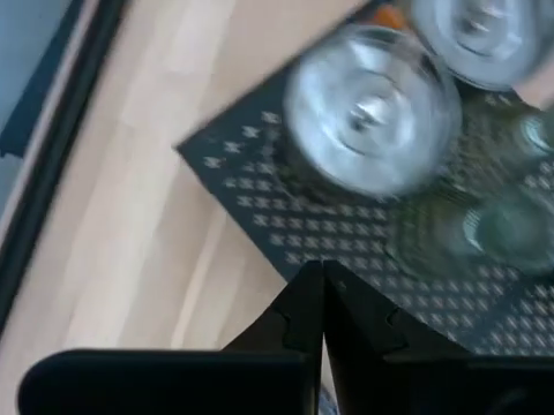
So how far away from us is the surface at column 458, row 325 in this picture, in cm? approx. 25 centimeters
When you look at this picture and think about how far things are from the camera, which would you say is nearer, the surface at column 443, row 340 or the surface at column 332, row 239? the surface at column 443, row 340
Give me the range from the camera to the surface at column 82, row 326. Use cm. approx. 35 centimeters
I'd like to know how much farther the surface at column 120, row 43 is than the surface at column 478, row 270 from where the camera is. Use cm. approx. 12 centimeters
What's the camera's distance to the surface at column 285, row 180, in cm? approx. 24 centimeters
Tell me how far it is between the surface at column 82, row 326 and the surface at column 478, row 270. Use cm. approx. 34 centimeters
